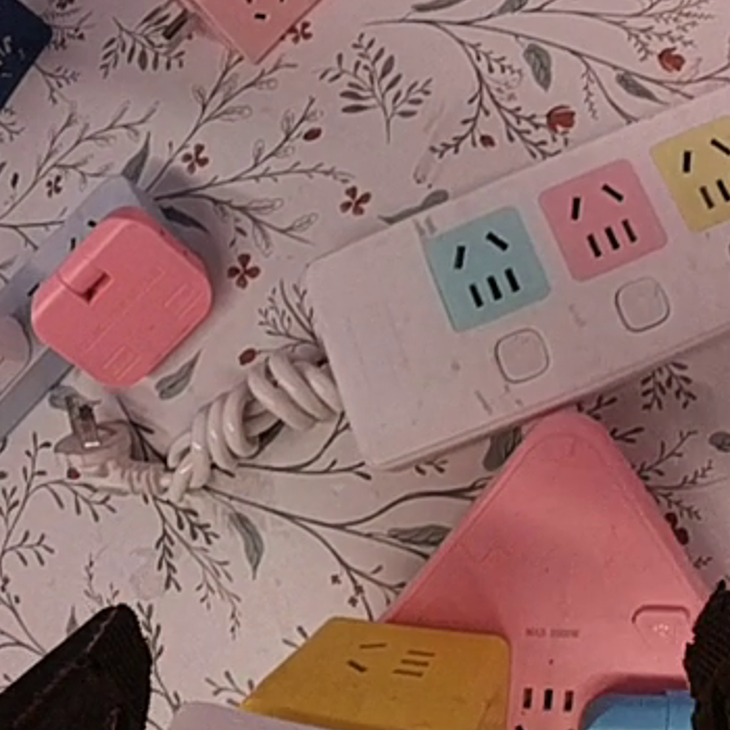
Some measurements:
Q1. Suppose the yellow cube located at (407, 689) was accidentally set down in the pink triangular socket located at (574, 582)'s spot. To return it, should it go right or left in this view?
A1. left

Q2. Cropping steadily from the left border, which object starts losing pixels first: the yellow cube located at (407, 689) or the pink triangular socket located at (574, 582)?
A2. the yellow cube

